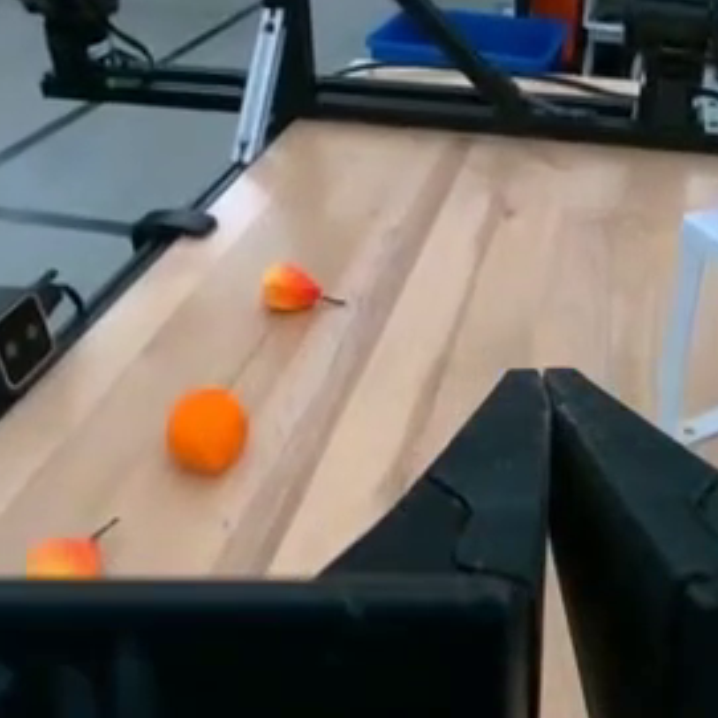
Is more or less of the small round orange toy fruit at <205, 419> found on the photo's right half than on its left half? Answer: less
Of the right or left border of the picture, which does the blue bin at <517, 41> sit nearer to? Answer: right
